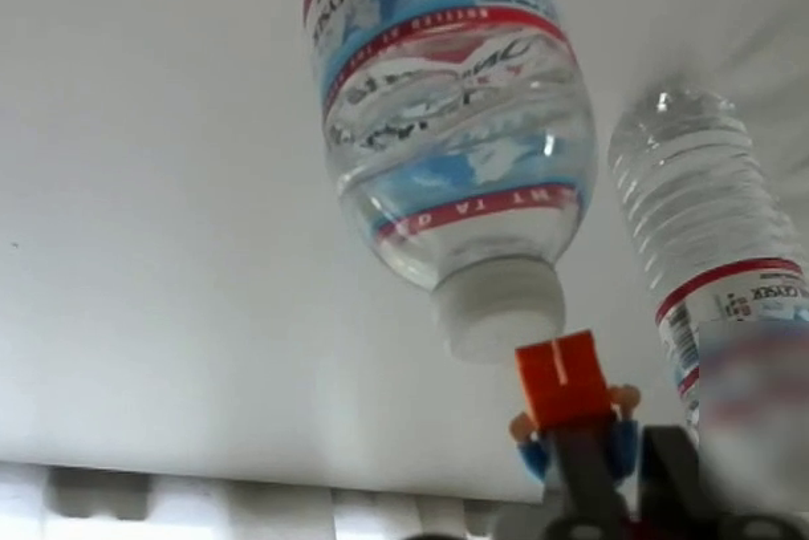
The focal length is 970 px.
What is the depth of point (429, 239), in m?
0.210
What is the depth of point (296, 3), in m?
0.363
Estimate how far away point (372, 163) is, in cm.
21.2
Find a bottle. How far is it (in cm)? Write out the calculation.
Pixel: (443, 60)
Edges: (325, 136), (586, 96)
Apparent span = sqrt((586 - 325)**2 + (136 - 96)**2) = 264 px
Actual span ~ 6.0 cm
Depth = focal length * actual span / apparent span = 970 * 6.0 / 264 = 22.0 cm
